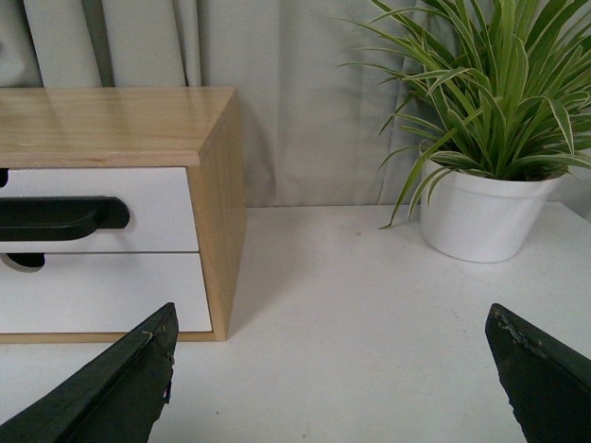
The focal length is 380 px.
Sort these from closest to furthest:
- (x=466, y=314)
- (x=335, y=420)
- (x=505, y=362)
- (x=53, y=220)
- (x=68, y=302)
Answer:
(x=505, y=362)
(x=53, y=220)
(x=335, y=420)
(x=68, y=302)
(x=466, y=314)

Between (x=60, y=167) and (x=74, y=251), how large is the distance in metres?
0.077

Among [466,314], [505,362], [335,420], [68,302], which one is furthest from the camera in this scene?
[466,314]

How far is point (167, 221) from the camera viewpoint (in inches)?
12.16

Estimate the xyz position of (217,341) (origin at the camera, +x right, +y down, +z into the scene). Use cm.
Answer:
(-8.1, 12.4, 38.6)

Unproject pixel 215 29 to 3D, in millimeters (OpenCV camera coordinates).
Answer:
(-105, -250, 491)

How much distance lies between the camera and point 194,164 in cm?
28.7

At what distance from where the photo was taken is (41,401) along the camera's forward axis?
0.212 feet

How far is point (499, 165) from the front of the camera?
45.6cm

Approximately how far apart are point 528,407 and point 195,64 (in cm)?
52.3

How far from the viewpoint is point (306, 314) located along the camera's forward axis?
42.5 cm

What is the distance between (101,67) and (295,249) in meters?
0.367

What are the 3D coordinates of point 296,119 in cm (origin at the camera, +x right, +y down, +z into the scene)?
(0.1, -15.2, 56.3)

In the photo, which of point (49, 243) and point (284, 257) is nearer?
point (49, 243)

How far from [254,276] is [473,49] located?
382 mm

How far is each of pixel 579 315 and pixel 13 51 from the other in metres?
0.763

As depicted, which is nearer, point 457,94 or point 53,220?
point 53,220

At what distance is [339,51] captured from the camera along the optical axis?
51.9 cm

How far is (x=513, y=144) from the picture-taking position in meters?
0.442

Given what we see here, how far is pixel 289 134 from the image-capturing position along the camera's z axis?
1.884 ft

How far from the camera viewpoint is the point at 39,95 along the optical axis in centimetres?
47.0

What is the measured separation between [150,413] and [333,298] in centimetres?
37.4

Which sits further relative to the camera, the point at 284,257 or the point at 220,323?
the point at 284,257
